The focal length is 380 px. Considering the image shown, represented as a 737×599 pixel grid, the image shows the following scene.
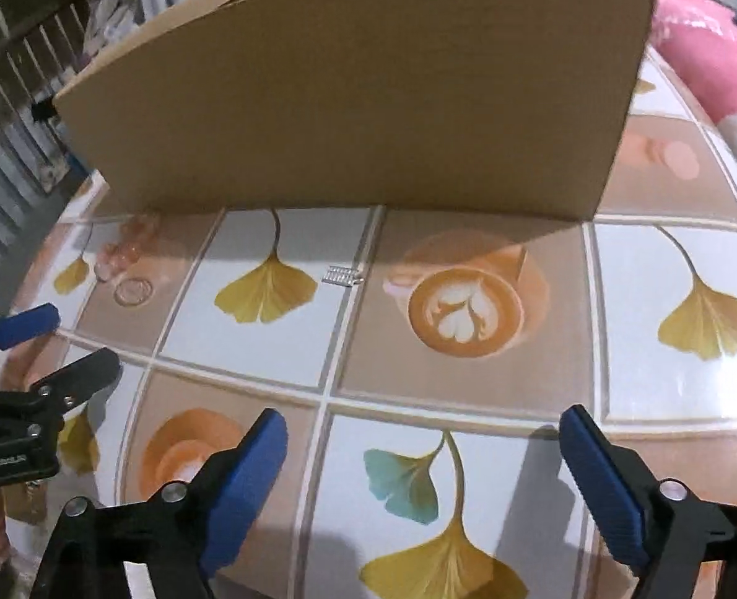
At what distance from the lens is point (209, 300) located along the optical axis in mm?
194

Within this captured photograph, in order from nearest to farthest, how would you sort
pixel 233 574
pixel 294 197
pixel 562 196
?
pixel 233 574, pixel 562 196, pixel 294 197

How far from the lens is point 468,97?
0.420 ft

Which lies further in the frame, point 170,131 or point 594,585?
point 170,131

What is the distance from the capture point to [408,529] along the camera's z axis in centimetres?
12.0

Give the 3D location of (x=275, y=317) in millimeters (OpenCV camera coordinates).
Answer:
(-45, 8, 180)

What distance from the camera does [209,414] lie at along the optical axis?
16.1 centimetres

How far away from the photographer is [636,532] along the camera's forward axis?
0.180 feet

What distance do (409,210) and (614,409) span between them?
137 millimetres

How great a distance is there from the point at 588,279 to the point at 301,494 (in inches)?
6.12

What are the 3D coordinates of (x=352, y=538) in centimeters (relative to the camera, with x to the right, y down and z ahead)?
(-0.9, 8.9, 12.3)

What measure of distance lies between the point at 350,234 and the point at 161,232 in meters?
0.138

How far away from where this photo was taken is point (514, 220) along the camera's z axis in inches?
7.03

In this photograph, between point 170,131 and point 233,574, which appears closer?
point 233,574

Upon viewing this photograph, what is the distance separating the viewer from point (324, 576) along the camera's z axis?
0.380 ft

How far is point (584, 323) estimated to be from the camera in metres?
0.143

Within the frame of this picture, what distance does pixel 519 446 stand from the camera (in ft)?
0.413

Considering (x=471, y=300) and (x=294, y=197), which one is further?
(x=294, y=197)

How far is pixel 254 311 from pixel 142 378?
3.03 inches

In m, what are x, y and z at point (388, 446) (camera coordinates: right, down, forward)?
(0.007, 0.056, 0.138)

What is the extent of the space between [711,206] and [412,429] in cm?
20.6

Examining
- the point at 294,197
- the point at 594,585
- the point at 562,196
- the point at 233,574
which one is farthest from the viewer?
the point at 294,197

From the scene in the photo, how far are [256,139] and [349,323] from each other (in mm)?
101
